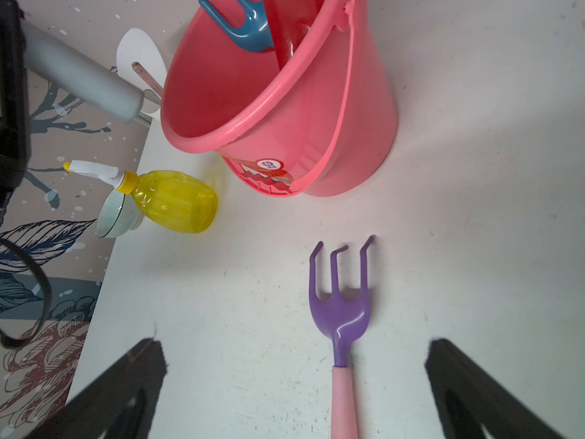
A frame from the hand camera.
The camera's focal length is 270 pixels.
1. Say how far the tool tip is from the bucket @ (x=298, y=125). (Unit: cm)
14.7 cm from the fingertips.
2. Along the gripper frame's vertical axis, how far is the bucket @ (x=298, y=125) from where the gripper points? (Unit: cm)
Shift 4.2 cm up.
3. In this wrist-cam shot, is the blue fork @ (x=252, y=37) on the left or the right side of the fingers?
Hmm, left.
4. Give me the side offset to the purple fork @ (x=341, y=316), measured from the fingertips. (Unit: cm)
4.1 cm to the right.
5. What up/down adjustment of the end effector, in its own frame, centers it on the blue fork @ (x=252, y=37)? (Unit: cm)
Move the gripper 10.2 cm up.
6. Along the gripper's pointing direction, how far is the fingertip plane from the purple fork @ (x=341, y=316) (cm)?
12.0 cm.
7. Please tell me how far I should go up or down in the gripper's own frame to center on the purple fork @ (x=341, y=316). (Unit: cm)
Move 12.0 cm down.
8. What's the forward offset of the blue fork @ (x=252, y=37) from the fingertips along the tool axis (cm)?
Looks like 27.4 cm.
